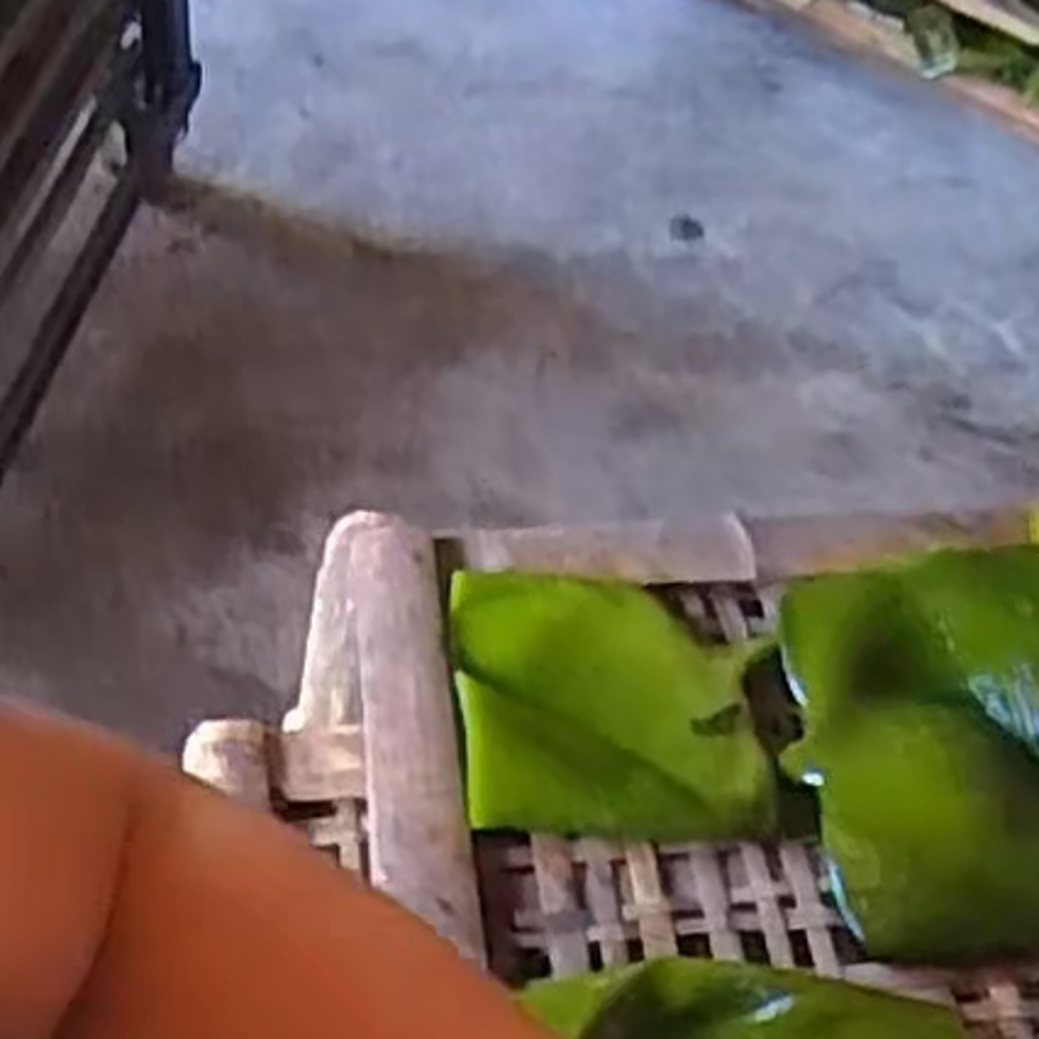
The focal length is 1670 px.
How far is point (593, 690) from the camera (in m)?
0.62
